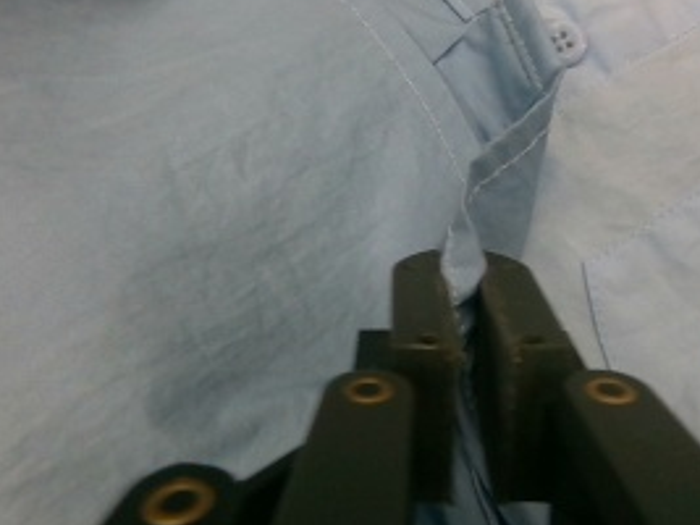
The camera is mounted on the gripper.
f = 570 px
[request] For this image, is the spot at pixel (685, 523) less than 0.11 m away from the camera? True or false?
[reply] True.
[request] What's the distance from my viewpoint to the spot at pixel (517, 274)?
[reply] Around 0.094 m.
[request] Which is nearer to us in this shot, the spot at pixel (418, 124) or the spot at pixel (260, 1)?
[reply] The spot at pixel (418, 124).
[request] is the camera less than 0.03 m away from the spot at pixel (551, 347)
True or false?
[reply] False.
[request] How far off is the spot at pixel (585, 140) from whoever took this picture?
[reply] Around 0.122 m.
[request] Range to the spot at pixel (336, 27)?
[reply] Around 0.136 m.
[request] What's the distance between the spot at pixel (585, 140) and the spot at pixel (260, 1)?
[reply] Around 0.085 m.
